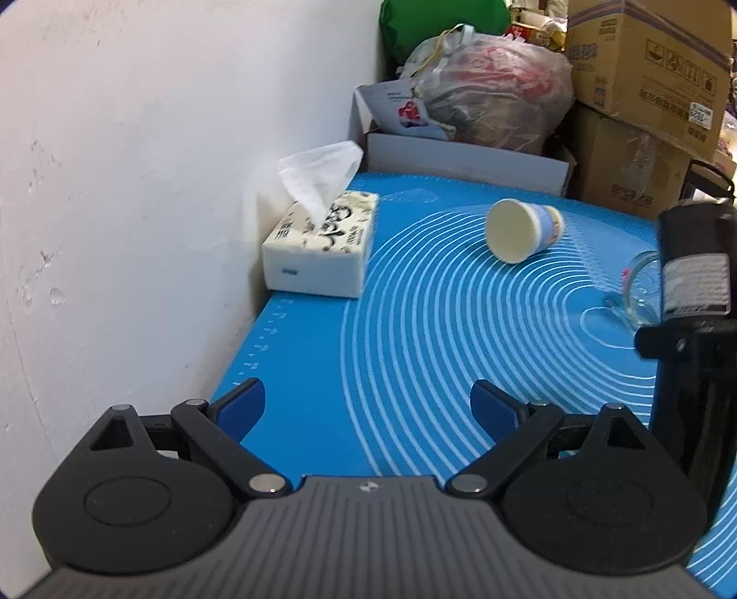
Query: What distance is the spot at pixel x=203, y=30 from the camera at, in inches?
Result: 6.2 inches
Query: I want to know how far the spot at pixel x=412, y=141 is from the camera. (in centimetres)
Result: 55.2 centimetres
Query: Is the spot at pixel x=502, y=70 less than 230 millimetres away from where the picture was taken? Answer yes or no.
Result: no
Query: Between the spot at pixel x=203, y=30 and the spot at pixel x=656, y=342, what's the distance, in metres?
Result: 0.318 metres
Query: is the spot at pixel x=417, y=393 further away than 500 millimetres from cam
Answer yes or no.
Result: no
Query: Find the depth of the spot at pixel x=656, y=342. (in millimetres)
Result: 114 millimetres
